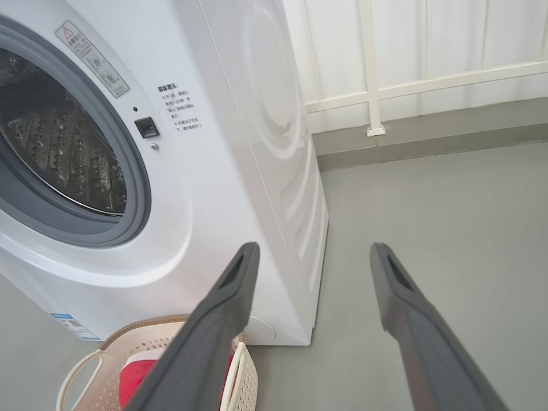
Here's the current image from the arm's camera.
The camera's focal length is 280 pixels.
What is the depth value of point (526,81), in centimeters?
96.6 centimeters
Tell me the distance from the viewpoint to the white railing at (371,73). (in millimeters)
987 millimeters
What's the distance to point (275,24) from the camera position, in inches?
19.9 inches
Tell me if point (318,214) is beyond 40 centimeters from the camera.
Yes
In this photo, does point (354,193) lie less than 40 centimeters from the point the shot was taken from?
No
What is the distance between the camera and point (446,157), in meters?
0.942 meters
